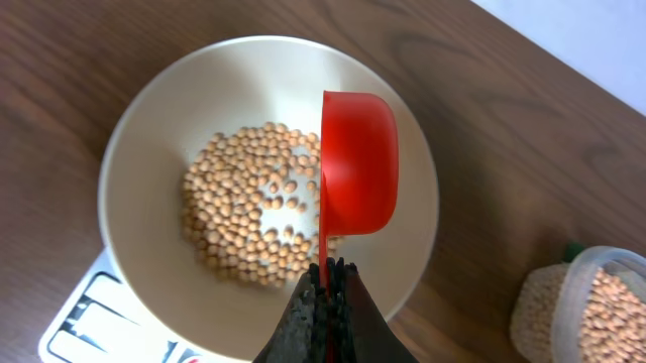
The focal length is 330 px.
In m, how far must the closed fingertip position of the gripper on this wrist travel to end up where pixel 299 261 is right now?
0.12

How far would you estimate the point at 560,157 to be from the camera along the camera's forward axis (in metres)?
0.34

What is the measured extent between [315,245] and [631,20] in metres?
0.36

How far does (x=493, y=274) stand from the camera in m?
0.29

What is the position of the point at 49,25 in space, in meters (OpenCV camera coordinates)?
(-0.213, -0.122, 0.256)

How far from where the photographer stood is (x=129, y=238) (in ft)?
0.50

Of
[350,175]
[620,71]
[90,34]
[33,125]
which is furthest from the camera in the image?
[620,71]

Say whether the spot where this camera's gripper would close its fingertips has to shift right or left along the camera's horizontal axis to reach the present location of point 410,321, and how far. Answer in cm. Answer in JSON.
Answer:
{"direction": "right", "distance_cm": 7.4}

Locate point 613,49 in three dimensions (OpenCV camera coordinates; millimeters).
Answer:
(301, -133, 333)

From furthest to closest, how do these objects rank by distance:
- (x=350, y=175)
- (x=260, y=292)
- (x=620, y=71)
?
(x=620, y=71), (x=260, y=292), (x=350, y=175)

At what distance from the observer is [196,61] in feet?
0.56

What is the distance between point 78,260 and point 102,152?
0.08 m

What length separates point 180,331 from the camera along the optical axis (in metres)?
0.14

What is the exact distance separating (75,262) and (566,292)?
0.34 meters

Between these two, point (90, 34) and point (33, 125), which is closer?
point (33, 125)

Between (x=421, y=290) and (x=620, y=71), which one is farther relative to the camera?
(x=620, y=71)

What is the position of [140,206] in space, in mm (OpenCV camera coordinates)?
(-92, 14, 168)

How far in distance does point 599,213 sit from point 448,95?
0.649 feet

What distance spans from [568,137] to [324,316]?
38.6 cm

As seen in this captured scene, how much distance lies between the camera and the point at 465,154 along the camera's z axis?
1.025 ft

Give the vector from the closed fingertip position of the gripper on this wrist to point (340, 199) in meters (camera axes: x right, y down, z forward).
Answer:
(0.007, -0.029, 0.011)

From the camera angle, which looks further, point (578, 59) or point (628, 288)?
point (578, 59)

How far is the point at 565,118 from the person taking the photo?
0.35 m

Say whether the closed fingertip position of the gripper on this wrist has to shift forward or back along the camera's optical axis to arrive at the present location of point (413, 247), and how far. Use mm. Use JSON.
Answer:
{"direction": "forward", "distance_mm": 85}

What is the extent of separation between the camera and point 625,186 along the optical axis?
0.35m

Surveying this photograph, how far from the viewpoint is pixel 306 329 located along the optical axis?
0.226 feet

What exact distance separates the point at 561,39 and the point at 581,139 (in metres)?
0.11
